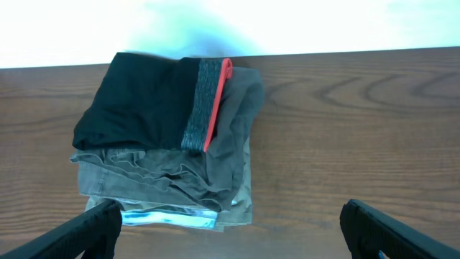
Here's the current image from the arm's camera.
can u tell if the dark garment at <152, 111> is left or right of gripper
left
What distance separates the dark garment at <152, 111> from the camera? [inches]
about 15.3 inches
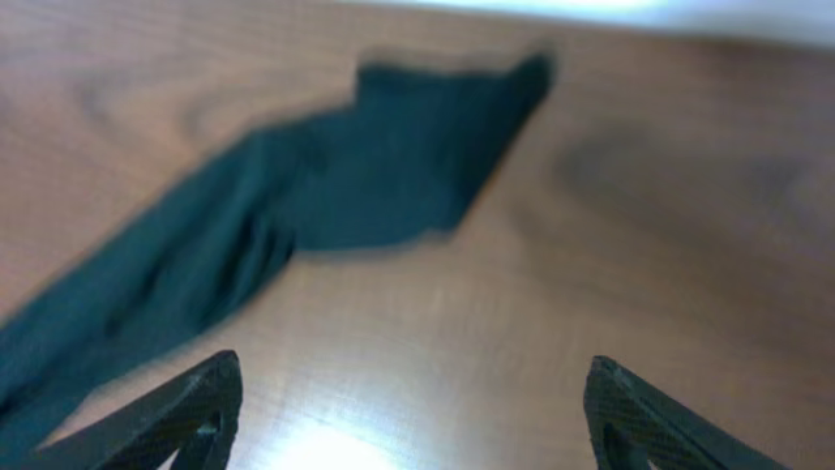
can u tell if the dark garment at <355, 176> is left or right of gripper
left
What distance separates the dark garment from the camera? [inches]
about 9.5 inches
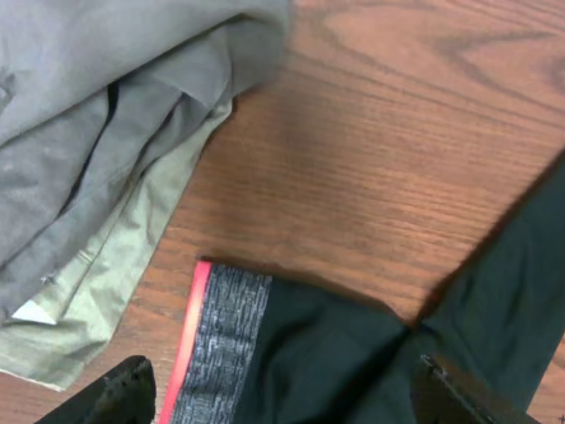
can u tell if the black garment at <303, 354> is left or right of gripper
right
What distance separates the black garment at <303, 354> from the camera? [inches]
about 9.9 inches
